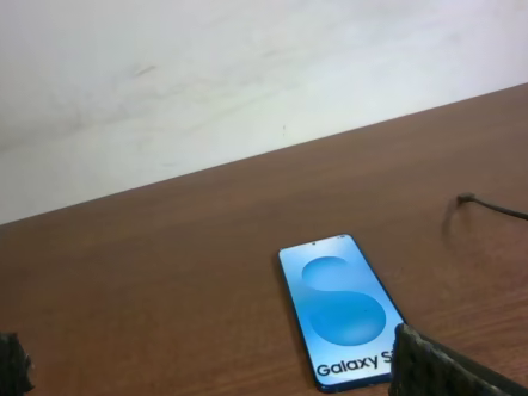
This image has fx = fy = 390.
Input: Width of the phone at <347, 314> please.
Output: 7.2cm
